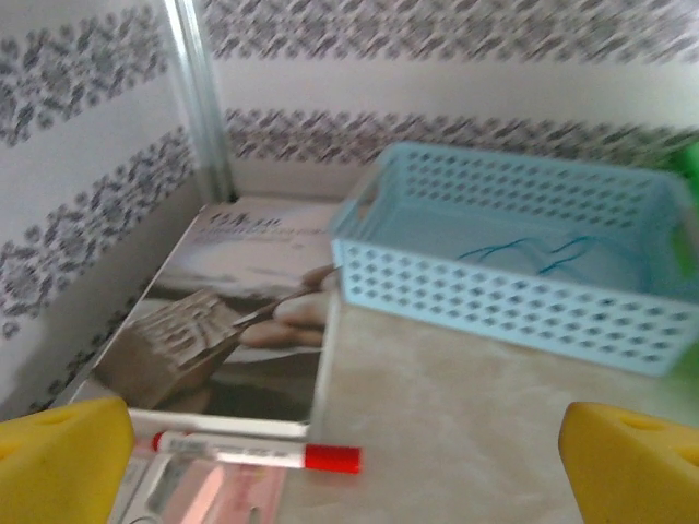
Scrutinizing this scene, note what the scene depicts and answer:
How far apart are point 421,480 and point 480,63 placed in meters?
0.420

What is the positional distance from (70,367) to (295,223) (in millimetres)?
263

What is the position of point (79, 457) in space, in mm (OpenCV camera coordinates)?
(-48, 35, 78)

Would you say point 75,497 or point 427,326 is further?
point 427,326

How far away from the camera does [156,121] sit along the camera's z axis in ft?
1.630

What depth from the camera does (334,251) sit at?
371 mm

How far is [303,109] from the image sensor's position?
54.4cm

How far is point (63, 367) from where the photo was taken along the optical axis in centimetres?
40.7

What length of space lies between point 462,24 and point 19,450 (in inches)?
19.94

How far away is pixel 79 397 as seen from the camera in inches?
11.63

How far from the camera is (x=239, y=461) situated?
28.3cm

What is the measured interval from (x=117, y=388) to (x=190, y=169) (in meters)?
0.349

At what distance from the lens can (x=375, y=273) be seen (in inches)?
14.52

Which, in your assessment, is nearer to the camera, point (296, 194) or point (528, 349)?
point (528, 349)

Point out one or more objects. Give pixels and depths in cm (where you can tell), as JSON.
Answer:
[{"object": "red cap", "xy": [333, 459], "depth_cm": 27.8}, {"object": "light blue basket", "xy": [492, 300], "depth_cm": 34.0}, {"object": "booklet", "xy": [220, 317], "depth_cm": 35.2}, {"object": "thin blue cable", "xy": [565, 247]}]

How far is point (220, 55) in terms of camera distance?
52.5cm

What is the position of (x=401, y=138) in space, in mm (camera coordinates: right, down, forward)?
(74, -160, 538)

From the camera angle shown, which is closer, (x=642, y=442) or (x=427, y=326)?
(x=642, y=442)
